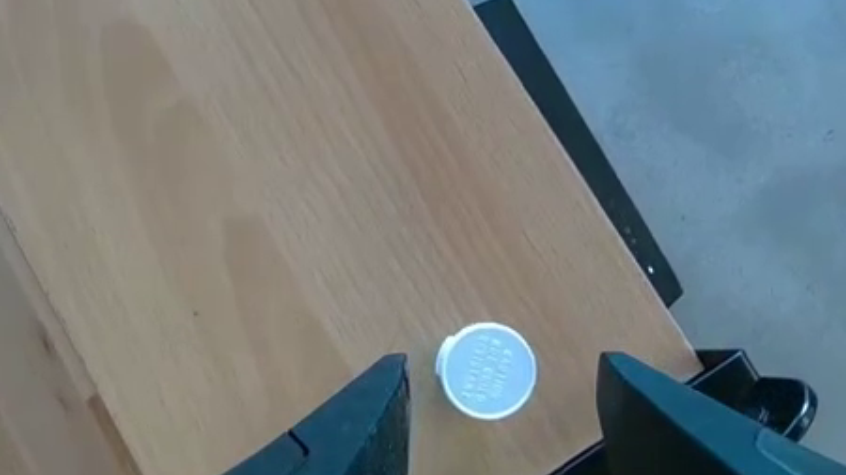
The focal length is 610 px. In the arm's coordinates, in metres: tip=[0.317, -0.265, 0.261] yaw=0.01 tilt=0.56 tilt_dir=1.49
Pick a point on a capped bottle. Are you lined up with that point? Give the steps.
Capped bottle: pixel (485, 370)
Spot straight below the gripper: (483, 381)
Gap right in the picture ≈ 0.001 m
Gap up in the picture ≈ 0.002 m
Picture right, in the arm's axes = (cos(yaw), sin(yaw)) = (cos(0.01), sin(0.01)) = (1.000, 0.010)
Picture up, in the arm's axes = (-sin(yaw), cos(yaw)) = (-0.010, 1.000)
Move = gap right · picture right + gap up · picture up = 0.001 · (1.000, 0.010) + 0.002 · (-0.010, 1.000) = (0.001, 0.002) m
Goal = tip + move = (0.317, -0.265) + (0.001, 0.002) = (0.318, -0.263) m
Length of the move = √(0.001² + 0.002²) = 0.002 m
Lined up (within 0.02 m)? 0.002 < 0.02, so yes
